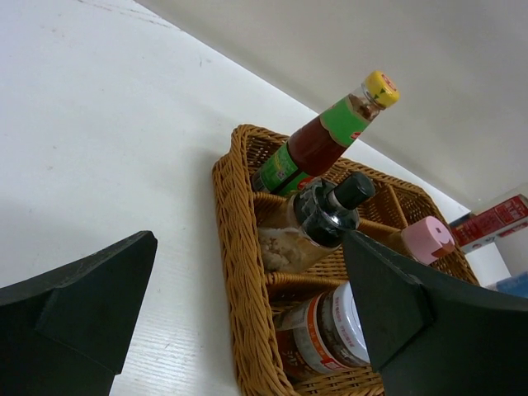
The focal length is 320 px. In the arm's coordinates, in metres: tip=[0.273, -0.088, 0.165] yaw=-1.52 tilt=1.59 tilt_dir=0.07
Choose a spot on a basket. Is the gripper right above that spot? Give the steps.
Basket: at (259, 294)
Going straight down, the gripper lands at: (143, 335)
Gap right in the picture ≈ 0.066 m
Gap up in the picture ≈ 0.026 m
Picture right, in the arm's axes = (cos(yaw), sin(yaw)) = (cos(-1.52), sin(-1.52)) = (0.051, -0.999)
Picture up, in the arm's axes = (-sin(yaw), cos(yaw)) = (0.999, 0.051)
Move = gap right × picture right + gap up × picture up = 0.066 × (0.051, -0.999) + 0.026 × (0.999, 0.051) = (0.029, -0.065) m
Target = tip + move = (0.273, -0.088) + (0.029, -0.065) = (0.302, -0.153) m
Length of the move = √(0.029² + (-0.065)²) = 0.071 m
Lined up (within 0.02 m)? 0.071 ≥ 0.02, so no
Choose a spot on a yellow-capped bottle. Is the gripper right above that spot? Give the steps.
Yellow-capped bottle: at (318, 144)
Going straight down, the gripper lands at: (143, 335)
Gap right in the picture ≈ 0.090 m
Gap up in the picture ≈ 0.158 m
Picture right, in the arm's axes = (cos(yaw), sin(yaw)) = (cos(-1.52), sin(-1.52)) = (0.051, -0.999)
Picture up, in the arm's axes = (-sin(yaw), cos(yaw)) = (0.999, 0.051)
Move = gap right × picture right + gap up × picture up = 0.090 × (0.051, -0.999) + 0.158 × (0.999, 0.051) = (0.162, -0.082) m
Target = tip + move = (0.273, -0.088) + (0.162, -0.082) = (0.435, -0.170) m
Length of the move = √(0.162² + (-0.082)²) = 0.182 m
Lined up (within 0.02 m)? 0.182 ≥ 0.02, so no
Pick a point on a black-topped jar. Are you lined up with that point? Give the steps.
Black-topped jar: at (305, 230)
Going straight down, the gripper lands at: (143, 335)
Gap right in the picture ≈ 0.088 m
Gap up in the picture ≈ 0.074 m
Picture right, in the arm's axes = (cos(yaw), sin(yaw)) = (cos(-1.52), sin(-1.52)) = (0.051, -0.999)
Picture up, in the arm's axes = (-sin(yaw), cos(yaw)) = (0.999, 0.051)
Move = gap right × picture right + gap up × picture up = 0.088 × (0.051, -0.999) + 0.074 × (0.999, 0.051) = (0.078, -0.084) m
Target = tip + move = (0.273, -0.088) + (0.078, -0.084) = (0.351, -0.172) m
Length of the move = √(0.078² + (-0.084)²) = 0.115 m
Lined up (within 0.02 m)? 0.115 ≥ 0.02, so no
